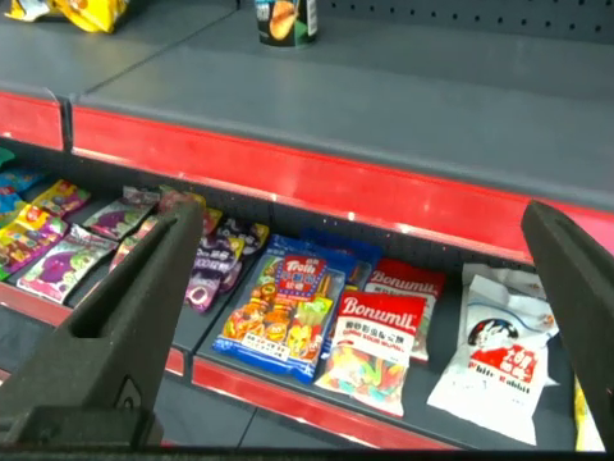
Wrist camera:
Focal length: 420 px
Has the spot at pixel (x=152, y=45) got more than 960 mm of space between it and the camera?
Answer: No
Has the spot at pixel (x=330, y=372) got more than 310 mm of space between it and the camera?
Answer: Yes
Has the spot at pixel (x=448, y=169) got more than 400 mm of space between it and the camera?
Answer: No
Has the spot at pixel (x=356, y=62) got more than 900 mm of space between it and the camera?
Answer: No
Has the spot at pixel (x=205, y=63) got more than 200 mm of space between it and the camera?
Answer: Yes
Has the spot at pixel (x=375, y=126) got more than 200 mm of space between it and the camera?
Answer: Yes
